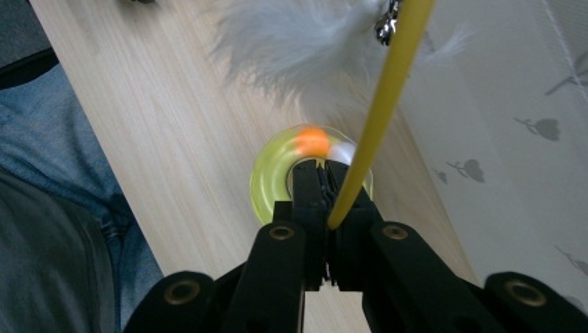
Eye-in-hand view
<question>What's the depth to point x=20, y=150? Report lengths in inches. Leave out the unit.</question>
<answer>12.1</answer>
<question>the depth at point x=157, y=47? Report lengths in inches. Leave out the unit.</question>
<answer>11.6</answer>
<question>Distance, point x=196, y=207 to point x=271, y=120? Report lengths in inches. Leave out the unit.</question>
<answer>4.4</answer>
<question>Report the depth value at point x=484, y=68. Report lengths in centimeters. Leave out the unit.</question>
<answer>16.5</answer>
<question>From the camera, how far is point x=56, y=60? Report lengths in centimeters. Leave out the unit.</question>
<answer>41.7</answer>
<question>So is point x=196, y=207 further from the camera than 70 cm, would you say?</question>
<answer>No.</answer>
